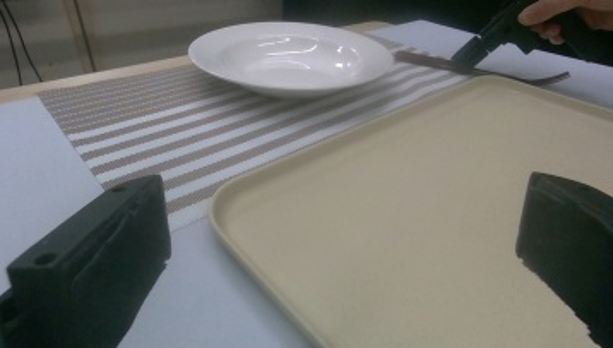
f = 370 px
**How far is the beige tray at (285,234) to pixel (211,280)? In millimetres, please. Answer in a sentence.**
A straight line from the beige tray at (285,234) to pixel (211,280) would be 48 mm long.

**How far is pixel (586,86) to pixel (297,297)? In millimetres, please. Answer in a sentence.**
A straight line from pixel (586,86) to pixel (297,297) would be 465 mm long.

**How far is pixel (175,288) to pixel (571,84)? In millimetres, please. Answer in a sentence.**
A straight line from pixel (175,288) to pixel (571,84) would be 495 mm long.

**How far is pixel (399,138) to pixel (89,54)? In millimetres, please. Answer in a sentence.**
A straight line from pixel (399,138) to pixel (89,54) would be 1368 mm long.

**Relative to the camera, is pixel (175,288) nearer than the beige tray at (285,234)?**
yep

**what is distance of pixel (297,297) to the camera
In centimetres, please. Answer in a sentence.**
The camera is separated from pixel (297,297) by 18.0 cm.

